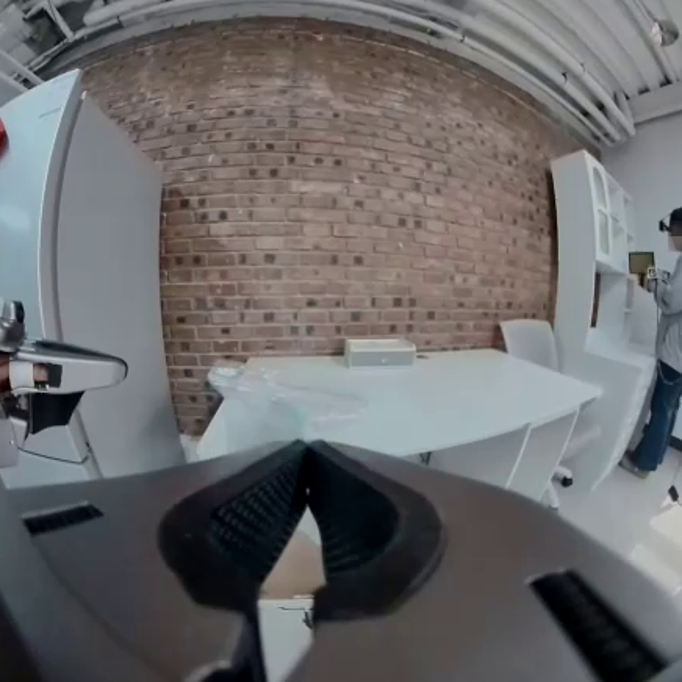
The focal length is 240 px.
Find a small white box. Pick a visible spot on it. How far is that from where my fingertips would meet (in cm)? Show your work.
Where the fingertips would meet: pixel (299, 437), depth ≈ 10.7 cm
Small white box: pixel (380, 351), depth ≈ 82.1 cm
Ahead = object depth − fingertip depth = 82.1 − 10.7 = 71.4 cm
Right of the fingertips ≈ 24.4 cm
Down from the fingertips ≈ 3.6 cm
Distance = √(ahead² + right² + down²) = √(71.4² + 24.4² + 3.6²) = 75.5 cm
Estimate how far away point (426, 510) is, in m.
0.052
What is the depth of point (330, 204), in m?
0.896
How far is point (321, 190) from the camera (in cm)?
88.2
